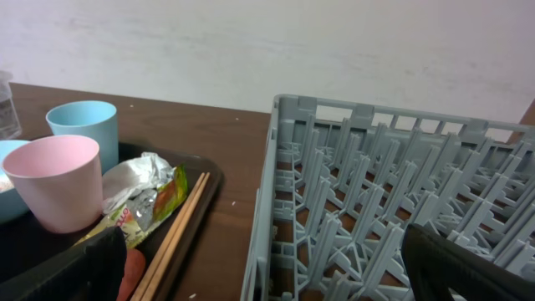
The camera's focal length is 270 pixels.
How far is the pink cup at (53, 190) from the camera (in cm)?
28.1
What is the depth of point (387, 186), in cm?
40.6
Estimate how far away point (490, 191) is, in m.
0.308
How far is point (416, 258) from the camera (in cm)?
8.0
